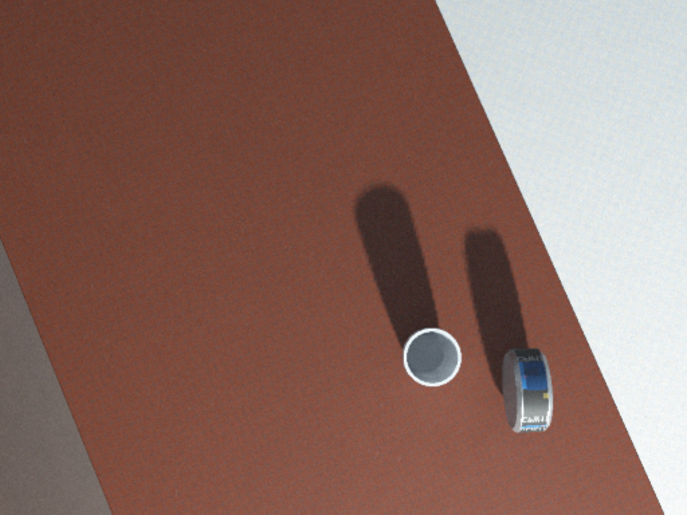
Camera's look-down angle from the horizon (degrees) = 86
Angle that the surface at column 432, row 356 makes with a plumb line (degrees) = 90
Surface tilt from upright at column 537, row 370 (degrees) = 58
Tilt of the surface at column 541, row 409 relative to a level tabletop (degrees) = 23
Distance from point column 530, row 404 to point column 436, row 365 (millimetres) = 117
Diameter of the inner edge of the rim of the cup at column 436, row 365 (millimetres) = 51
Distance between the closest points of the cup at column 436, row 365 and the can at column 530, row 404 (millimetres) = 53
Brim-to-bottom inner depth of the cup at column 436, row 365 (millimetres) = 73
